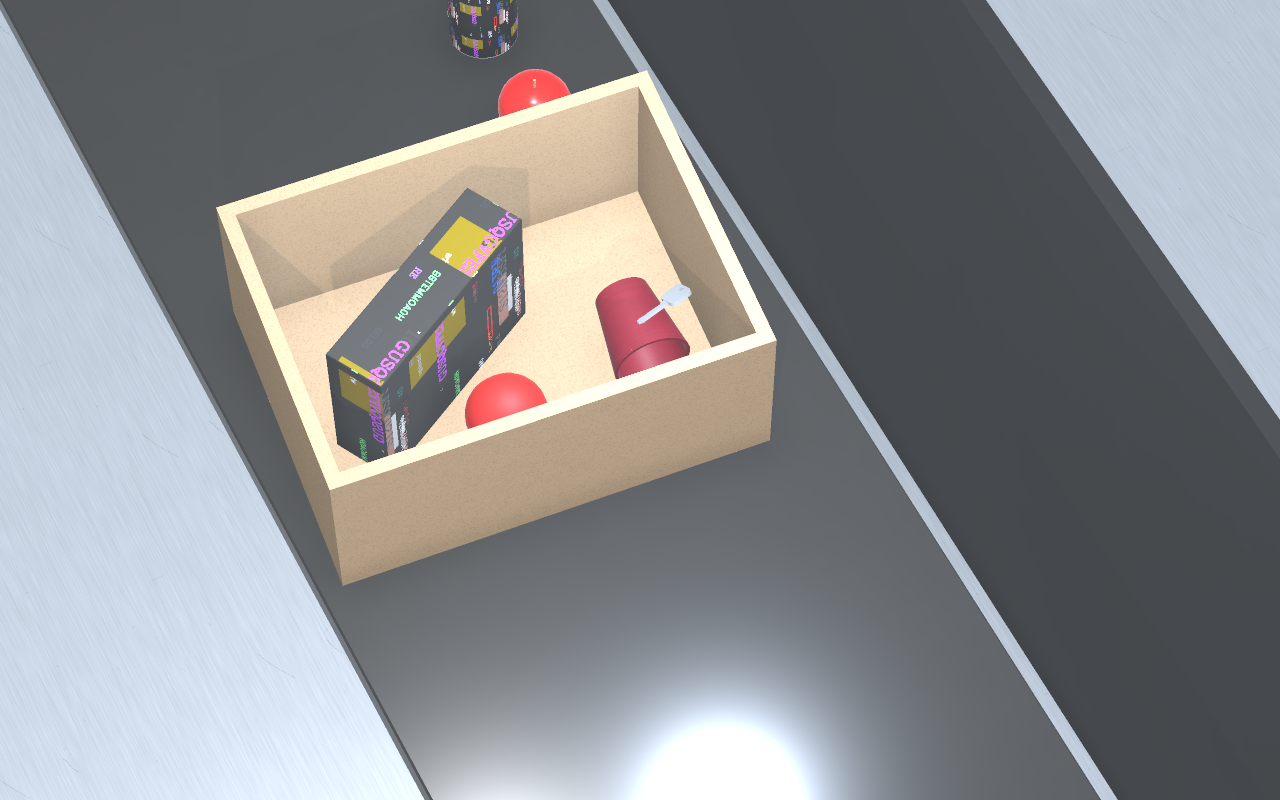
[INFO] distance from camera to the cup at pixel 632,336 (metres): 3.33
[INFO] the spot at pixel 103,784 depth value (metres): 3.89
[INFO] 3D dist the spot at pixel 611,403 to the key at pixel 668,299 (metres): 0.18
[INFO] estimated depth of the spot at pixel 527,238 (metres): 3.46
